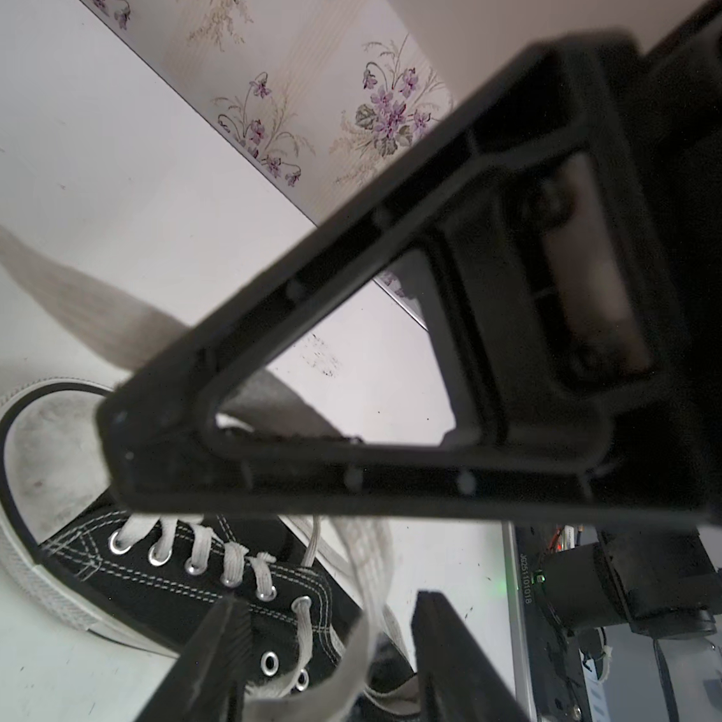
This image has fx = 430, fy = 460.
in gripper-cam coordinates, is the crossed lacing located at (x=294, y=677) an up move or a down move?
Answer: Down.
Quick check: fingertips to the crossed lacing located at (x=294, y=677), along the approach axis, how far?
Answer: 2.0 inches.
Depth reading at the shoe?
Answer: 6.6 inches.
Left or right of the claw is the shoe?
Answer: Left.
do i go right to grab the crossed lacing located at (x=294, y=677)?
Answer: No.
